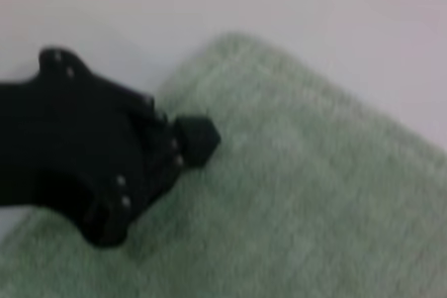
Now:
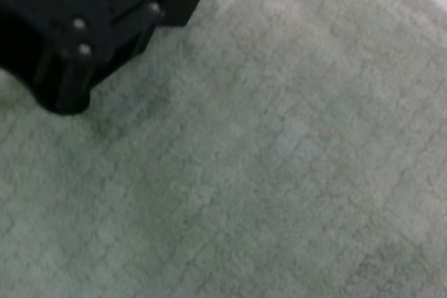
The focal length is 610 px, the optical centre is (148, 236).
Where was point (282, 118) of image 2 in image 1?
[291, 236]
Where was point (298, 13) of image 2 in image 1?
[301, 148]
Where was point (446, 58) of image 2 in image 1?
[430, 184]
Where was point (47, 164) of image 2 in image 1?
[89, 276]
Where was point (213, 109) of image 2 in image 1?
[231, 229]
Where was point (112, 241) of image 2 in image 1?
out of view
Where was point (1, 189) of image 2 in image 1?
out of view
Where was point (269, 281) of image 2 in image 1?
out of view
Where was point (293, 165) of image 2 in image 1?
[302, 276]
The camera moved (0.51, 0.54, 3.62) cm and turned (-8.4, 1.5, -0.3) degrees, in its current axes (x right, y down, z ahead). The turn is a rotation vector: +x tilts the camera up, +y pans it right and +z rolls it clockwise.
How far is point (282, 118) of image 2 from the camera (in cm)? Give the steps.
Same point in image 1: (291, 236)
Lens distortion: small
Corrected for the turn = (291, 236) rotated by (8.4, -1.5, 0.3) degrees = (276, 147)
Shift in y = 147 - 118 = 29 px
Pixels from centre = 147 - 236 = -89 px
Depth = (focal length · move down - pixels from centre · move ahead) / shift = (610 · 0.54 - (-89) · 3.62) / 29 = (329.4 - (-322.18)) / 29 = 651.58 / 29 = 22.5 cm
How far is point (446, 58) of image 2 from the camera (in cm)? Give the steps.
Same point in image 1: (430, 184)
Lens distortion: small
Corrected for the turn = (430, 184) rotated by (8.4, -1.5, 0.3) degrees = (418, 95)
Shift in y = 95 - 58 = 37 px
Pixels from centre = 95 - 236 = -141 px
Depth = (focal length · move down - pixels from centre · move ahead) / shift = (610 · 0.54 - (-141) · 3.62) / 37 = (329.4 - (-510.42)) / 37 = 839.82 / 37 = 22.7 cm
